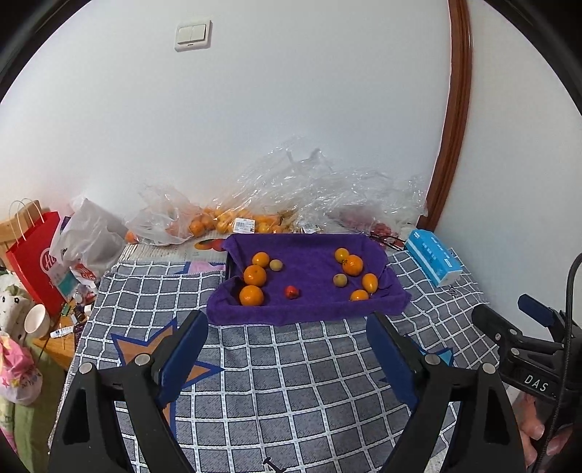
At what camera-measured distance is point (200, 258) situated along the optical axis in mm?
460

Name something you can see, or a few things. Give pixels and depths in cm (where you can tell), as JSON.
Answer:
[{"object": "red paper bag", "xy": [36, 254]}, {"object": "blue tissue pack", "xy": [432, 262], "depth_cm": 44.8}, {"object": "white cup", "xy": [36, 320]}, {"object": "small red fruit", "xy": [291, 292], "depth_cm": 38.3}, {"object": "purple towel", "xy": [312, 309], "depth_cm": 34.5}]

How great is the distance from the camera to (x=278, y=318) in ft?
1.12

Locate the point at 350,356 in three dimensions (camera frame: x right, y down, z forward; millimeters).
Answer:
(99, 161, 311)

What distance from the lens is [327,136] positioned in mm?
529

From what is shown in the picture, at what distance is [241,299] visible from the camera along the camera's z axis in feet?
1.17

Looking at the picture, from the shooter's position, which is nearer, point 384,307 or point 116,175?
point 384,307

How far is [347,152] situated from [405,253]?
314 millimetres

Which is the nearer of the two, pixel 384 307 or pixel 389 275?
pixel 384 307

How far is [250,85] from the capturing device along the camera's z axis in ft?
1.37

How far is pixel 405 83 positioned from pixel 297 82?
1.068 ft

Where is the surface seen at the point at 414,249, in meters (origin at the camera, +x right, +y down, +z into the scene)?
(0.324, -0.009, 0.507)

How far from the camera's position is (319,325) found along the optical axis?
1.160 ft

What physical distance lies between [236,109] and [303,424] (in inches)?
24.49

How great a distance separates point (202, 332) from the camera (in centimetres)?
10.0

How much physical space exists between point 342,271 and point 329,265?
3.1 centimetres

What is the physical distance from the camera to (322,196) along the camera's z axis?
0.51 meters
